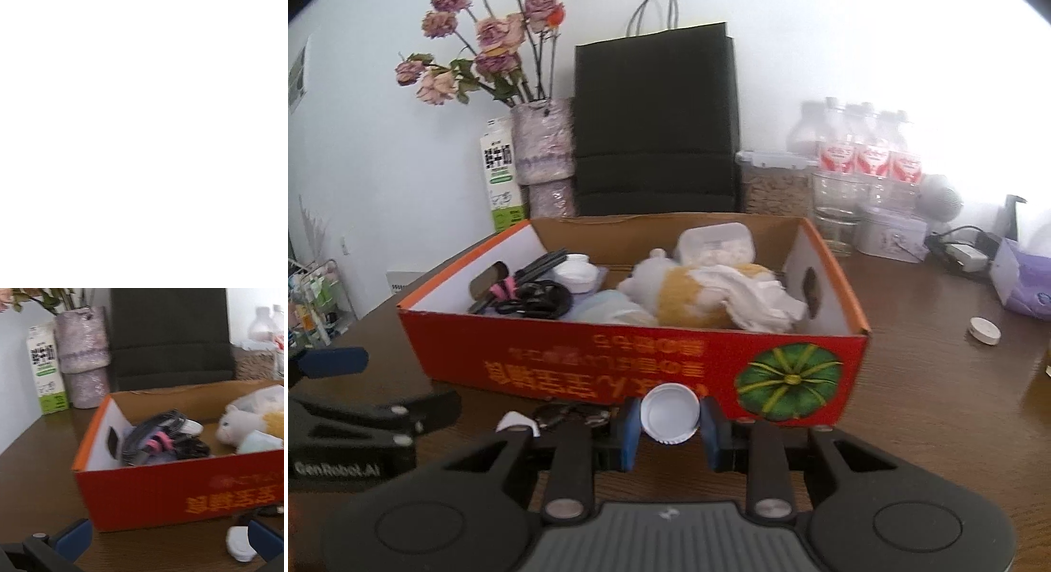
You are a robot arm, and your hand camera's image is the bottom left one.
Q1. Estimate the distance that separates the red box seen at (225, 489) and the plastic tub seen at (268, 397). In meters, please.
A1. 0.185 meters

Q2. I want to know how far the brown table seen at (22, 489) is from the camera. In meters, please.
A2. 0.310 meters

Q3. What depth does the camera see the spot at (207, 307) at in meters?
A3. 0.465 meters

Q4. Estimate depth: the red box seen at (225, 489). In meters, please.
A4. 0.192 meters

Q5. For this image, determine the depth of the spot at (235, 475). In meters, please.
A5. 0.186 meters

